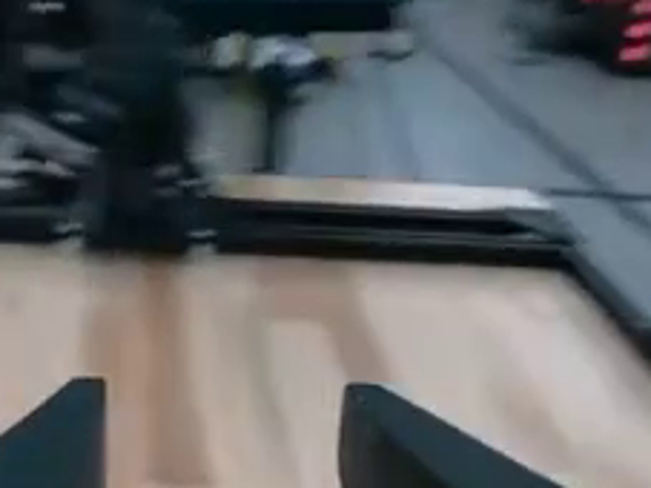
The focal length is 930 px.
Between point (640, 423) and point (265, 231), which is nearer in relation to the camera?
point (640, 423)

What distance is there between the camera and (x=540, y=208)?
915mm

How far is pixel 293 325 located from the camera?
0.691m

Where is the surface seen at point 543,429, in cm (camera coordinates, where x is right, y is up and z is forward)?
(13.3, -11.7, 62.5)

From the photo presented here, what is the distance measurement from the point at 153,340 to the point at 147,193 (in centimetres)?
15.3

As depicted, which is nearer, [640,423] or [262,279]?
[640,423]

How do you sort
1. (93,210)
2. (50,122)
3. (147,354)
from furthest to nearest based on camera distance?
(93,210)
(147,354)
(50,122)

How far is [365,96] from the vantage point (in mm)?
4362

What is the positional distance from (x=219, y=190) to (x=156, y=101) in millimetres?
169

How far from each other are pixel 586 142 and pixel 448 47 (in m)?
1.400

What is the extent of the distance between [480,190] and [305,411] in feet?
1.422

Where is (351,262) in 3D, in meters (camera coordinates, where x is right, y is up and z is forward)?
(0.018, -0.016, 0.802)

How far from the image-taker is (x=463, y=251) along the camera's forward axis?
0.832m

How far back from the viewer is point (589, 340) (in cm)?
74.3

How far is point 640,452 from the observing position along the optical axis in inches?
24.47

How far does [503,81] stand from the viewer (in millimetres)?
4815

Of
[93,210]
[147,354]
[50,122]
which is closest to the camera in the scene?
[50,122]

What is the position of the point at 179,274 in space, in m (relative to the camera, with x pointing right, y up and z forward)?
(-0.117, -0.024, 0.731)

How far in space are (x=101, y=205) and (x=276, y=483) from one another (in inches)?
12.25

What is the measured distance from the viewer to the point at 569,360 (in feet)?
2.333

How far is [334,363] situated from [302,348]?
2.6 cm

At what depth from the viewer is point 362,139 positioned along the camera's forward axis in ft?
12.544
